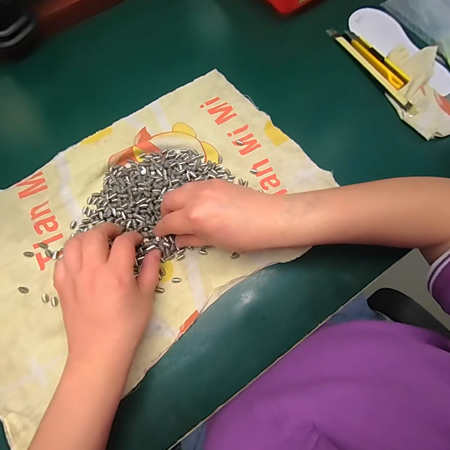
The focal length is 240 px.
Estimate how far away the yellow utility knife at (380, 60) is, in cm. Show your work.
Opposite edges: (347, 31), (404, 85)
Actual size across the line of sight ≈ 12.2 cm
Apparent size = sqrt((404 - 347)^2 + (85 - 31)^2) = 79 px
Distance = focal length * actual size / apparent size = 240 * 12.2 / 79 = 37.1 cm
